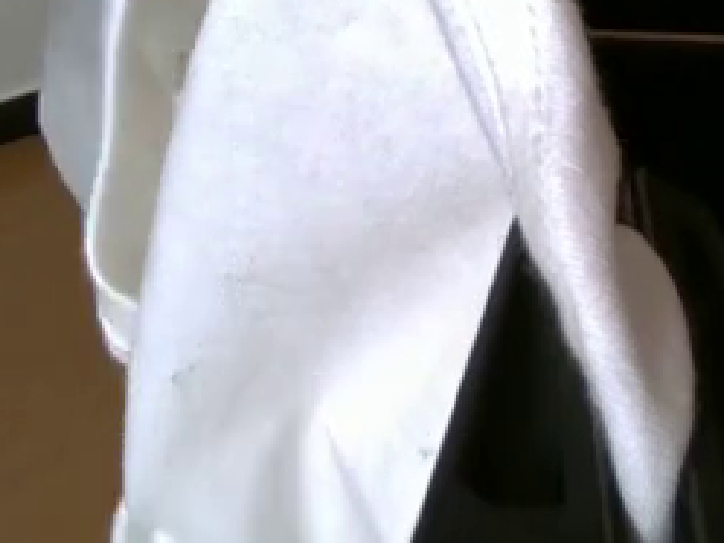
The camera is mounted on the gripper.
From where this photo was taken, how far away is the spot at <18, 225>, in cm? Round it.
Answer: 166
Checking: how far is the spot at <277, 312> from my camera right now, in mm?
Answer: 163
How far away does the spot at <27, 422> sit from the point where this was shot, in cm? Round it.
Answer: 140
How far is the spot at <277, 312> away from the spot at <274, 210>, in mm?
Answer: 17
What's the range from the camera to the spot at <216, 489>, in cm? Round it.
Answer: 18
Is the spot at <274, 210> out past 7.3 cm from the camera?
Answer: yes
